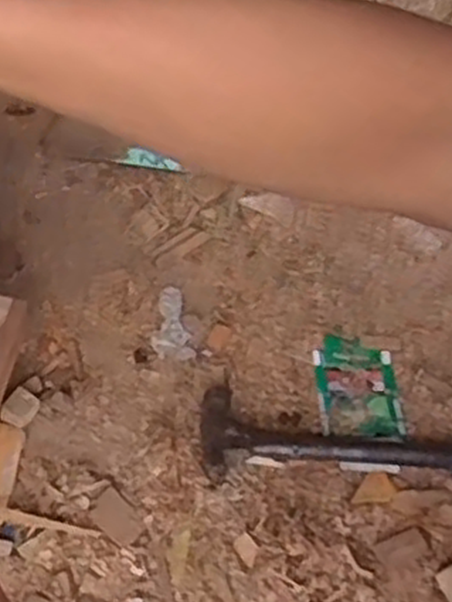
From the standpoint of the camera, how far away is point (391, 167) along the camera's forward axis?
0.28 m

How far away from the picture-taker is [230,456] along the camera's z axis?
2.673 feet

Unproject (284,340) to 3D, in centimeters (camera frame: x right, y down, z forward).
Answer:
(6.2, 3.9, 91.8)

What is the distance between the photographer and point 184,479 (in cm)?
81.0

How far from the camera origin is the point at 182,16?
259 millimetres

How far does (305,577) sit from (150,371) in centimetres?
24.7

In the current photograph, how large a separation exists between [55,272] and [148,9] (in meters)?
0.73

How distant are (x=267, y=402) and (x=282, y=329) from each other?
3.72 inches

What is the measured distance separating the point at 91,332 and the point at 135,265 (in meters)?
0.11

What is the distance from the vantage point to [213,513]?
0.80 m

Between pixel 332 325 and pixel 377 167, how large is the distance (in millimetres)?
653

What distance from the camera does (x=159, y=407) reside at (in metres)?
0.86

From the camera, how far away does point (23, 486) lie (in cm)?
80.4

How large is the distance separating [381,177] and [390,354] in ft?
2.10

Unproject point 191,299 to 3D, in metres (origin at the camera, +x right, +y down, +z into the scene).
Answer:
(-0.041, -0.004, 0.942)

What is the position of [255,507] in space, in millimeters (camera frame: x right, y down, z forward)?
(24, 185, 799)

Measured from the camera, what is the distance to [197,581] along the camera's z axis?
0.76 meters

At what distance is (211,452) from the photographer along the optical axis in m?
0.81
